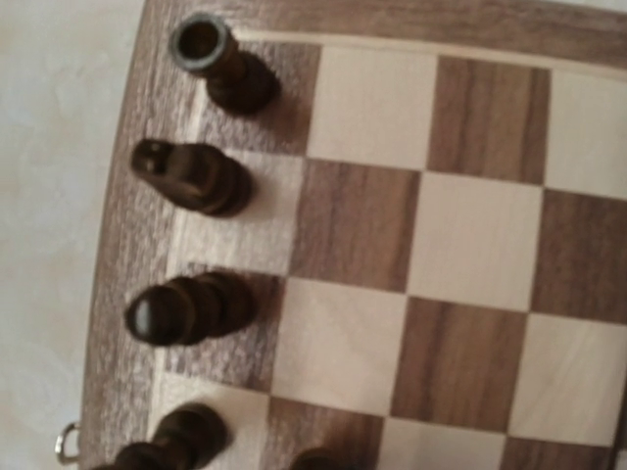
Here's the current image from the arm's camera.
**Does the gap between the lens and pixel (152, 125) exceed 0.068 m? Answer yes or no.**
Yes.

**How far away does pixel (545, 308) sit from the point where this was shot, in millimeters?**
113

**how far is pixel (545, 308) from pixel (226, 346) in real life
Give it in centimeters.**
8.0

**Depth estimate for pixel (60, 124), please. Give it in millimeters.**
167

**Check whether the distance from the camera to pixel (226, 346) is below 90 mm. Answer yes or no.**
No.

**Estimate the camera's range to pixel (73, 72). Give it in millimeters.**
168

